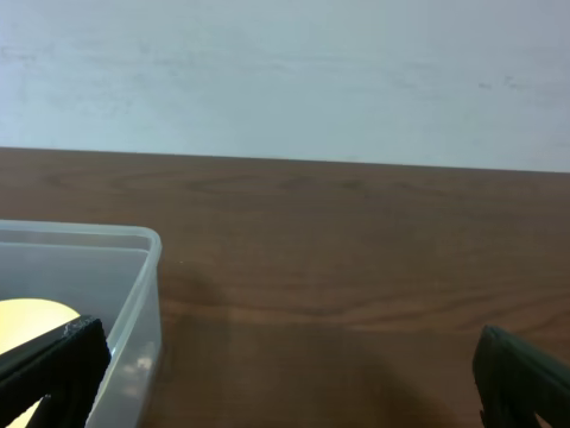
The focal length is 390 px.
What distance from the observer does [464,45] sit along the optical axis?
50.9 centimetres

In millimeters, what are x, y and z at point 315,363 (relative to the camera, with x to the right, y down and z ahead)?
(23, 113, 291)

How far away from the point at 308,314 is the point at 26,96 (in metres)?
0.53

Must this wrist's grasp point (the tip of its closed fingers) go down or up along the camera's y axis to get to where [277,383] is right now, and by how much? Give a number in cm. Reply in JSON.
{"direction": "down", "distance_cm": 8.7}

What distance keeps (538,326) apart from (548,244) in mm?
148

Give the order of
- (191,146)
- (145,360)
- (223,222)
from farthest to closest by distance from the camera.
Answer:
(191,146) → (223,222) → (145,360)

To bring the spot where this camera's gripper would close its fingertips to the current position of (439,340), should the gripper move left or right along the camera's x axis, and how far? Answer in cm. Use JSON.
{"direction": "right", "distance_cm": 12.7}

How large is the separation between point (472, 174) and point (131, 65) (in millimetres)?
527

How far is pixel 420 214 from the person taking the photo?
1.587ft

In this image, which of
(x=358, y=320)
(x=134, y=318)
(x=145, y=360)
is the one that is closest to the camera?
(x=134, y=318)

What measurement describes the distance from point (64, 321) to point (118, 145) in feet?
1.41

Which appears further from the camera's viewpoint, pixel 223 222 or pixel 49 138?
pixel 49 138

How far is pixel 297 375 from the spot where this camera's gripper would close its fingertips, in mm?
205

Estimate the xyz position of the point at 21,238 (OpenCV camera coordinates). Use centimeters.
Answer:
(-18.0, 1.7, 26.2)

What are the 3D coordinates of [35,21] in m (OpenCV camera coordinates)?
(-0.336, -0.258, 0.512)

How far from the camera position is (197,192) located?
0.51 meters

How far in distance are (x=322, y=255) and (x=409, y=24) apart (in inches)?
12.87

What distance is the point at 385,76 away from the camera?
532 millimetres

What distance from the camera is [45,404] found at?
8.1cm

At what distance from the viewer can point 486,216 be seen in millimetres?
483

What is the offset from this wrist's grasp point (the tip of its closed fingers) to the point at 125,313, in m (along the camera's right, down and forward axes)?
(-0.081, 0.016, 0.101)

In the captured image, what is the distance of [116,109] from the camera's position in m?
0.57

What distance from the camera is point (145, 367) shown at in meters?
0.26

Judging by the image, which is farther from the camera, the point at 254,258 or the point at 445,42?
the point at 445,42

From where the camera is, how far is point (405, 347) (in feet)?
1.00

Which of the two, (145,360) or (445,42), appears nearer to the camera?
(145,360)
